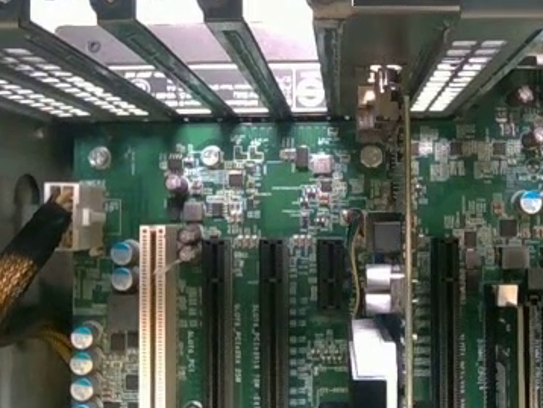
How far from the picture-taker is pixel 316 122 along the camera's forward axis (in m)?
0.219

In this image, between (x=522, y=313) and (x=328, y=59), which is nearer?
(x=328, y=59)

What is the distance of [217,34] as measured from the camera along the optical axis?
4.79 inches

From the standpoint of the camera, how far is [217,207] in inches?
8.76

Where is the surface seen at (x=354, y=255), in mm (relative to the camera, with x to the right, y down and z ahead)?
(30, 19, 214)

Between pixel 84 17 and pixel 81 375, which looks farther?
pixel 81 375

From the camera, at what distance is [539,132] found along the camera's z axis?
0.205m

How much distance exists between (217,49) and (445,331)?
13.1 cm

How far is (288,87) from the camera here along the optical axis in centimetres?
21.9

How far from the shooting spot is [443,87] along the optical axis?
16.5cm

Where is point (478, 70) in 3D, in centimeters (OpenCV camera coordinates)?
(5.2, -3.4, 14.5)

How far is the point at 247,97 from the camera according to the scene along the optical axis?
0.639ft

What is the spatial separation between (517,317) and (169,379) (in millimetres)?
125

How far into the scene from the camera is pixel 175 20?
0.117 metres

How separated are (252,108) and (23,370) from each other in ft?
0.385

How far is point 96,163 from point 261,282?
7.6 centimetres

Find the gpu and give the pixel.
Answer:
(382,325)

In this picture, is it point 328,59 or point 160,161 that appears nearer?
point 328,59
